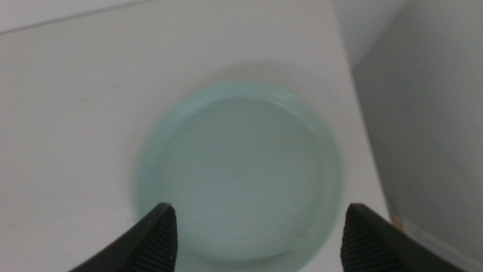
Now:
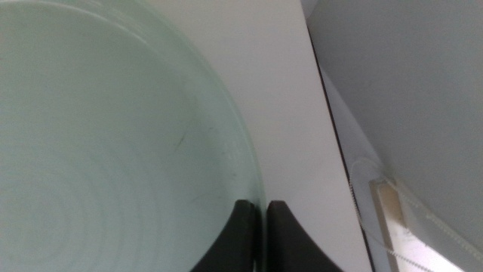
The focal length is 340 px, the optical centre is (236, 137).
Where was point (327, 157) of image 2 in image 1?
[366, 148]
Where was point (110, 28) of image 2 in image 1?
[278, 93]
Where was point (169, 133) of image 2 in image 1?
[300, 135]
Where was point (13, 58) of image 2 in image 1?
[238, 103]
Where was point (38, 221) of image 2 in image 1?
[243, 169]
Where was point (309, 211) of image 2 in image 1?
[359, 171]
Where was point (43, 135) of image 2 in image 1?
[248, 134]
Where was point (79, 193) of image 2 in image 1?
[262, 158]
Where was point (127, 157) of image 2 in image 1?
[282, 144]
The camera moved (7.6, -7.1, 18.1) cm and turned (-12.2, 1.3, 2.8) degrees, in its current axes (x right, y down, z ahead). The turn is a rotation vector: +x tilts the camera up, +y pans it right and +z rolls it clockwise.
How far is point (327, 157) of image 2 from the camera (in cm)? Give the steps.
In image 1: (366, 148)
Lens distortion: small
Corrected for the turn = (366, 148) rotated by (12.2, -1.3, -2.8) degrees = (358, 69)
Disparity in y = 69 - 157 = -88 px
Pixels from centre = 69 - 137 = -68 px
Depth = (focal length · move down - pixels from centre · move ahead) / disparity = (340 · (-7.1) - (-68) · 18.1) / (-88) = (-2414 - (-1230.8)) / (-88) = -1183.2 / (-88) = 13.4 cm
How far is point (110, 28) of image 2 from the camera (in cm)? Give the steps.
In image 1: (278, 93)
Lens distortion: small
Corrected for the turn = (278, 93) rotated by (12.2, -1.3, -2.8) degrees = (268, 14)
Disparity in x = 268 - 110 = 158 px
Pixels from centre = 268 - 236 = 32 px
Depth = (focal length · move right - pixels from centre · move ahead) / disparity = (340 · 7.6 - 32 · 18.1) / 158 = (2584 - 579.2) / 158 = 2004.8 / 158 = 12.7 cm
